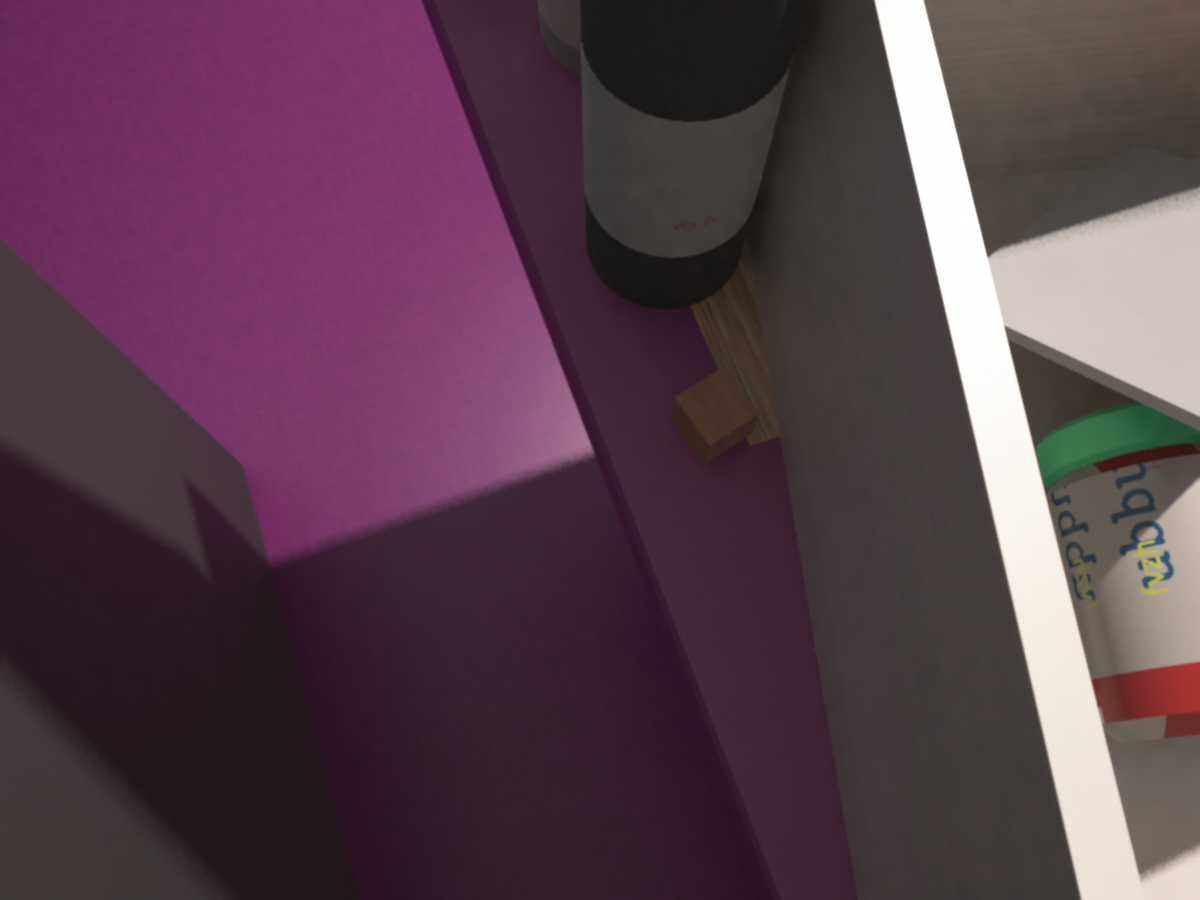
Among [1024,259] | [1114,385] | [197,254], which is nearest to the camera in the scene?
[1114,385]

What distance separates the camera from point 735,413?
1.179 ft

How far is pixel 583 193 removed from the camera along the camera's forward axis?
16.16 inches

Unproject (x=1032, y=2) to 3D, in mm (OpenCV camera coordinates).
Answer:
(129, -134, 316)

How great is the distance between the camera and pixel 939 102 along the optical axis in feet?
0.730

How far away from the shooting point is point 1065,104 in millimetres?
367

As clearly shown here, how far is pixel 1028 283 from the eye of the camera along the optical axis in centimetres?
32.6

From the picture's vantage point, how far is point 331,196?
1266 millimetres

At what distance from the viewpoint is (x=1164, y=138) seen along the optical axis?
0.395 metres

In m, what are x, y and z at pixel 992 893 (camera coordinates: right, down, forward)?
(0.080, 0.090, 0.214)

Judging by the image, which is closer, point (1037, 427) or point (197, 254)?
point (1037, 427)

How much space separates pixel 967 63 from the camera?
0.340 m

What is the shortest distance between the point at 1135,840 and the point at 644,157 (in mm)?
261

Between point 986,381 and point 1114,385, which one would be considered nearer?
point 986,381

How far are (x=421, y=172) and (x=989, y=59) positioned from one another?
1019 mm

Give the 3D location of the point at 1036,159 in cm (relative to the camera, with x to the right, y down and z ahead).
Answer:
(16.5, -11.0, 40.0)

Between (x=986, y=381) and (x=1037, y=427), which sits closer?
(x=986, y=381)

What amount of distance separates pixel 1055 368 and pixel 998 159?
8.2cm

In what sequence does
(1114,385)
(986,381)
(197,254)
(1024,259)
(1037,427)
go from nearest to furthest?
1. (986,381)
2. (1114,385)
3. (1024,259)
4. (1037,427)
5. (197,254)

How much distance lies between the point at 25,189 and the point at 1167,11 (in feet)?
4.237

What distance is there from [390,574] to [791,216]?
2.844 ft

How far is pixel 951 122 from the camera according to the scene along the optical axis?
221mm

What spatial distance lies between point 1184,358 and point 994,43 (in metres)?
0.117
